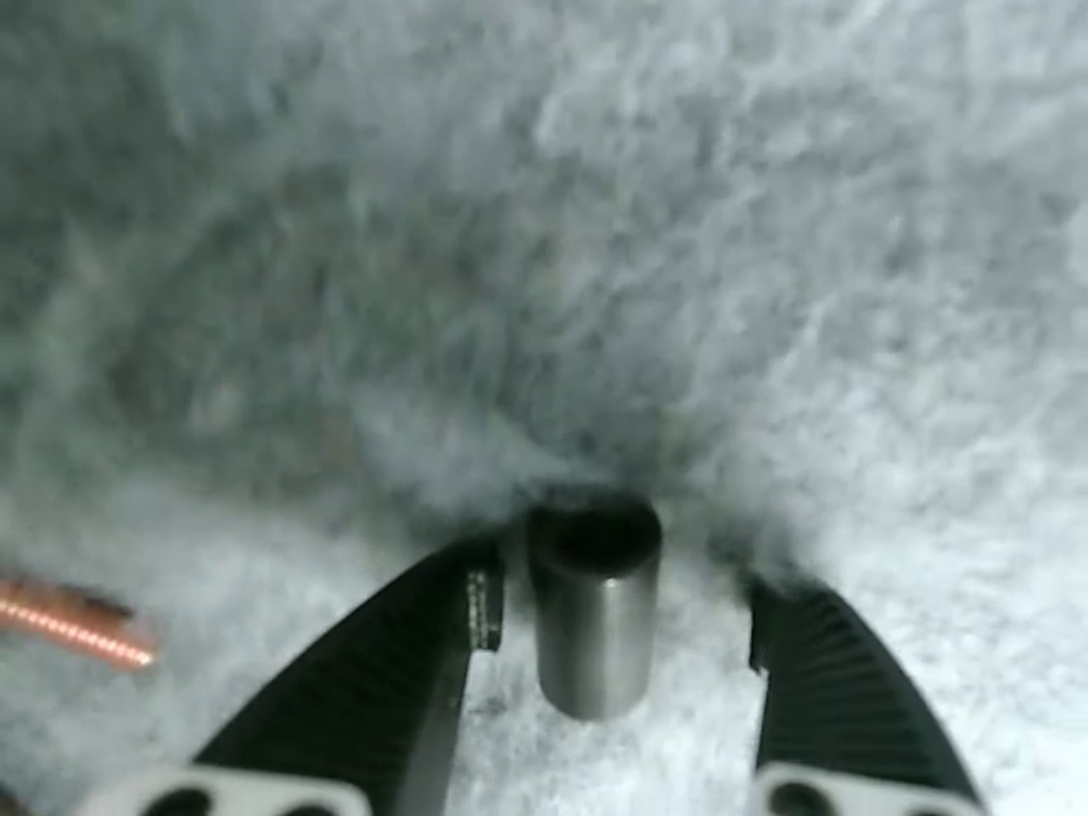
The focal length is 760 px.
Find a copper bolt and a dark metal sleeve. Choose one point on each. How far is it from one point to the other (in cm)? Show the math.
Copper bolt: pixel (60, 624), depth ≈ 12.4 cm
Dark metal sleeve: pixel (595, 617), depth ≈ 11.0 cm
Offset in the image plane ≈ 8.6 cm
Depth offset = 12.4 - 11.0 = 1.4 cm
Straight-line distance = √(offset in the image plane² + depth offset²) = √(8.6² + 1.4²) = 8.7 cm
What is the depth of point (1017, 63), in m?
0.077
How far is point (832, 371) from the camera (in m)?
0.097
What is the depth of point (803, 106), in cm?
8.0
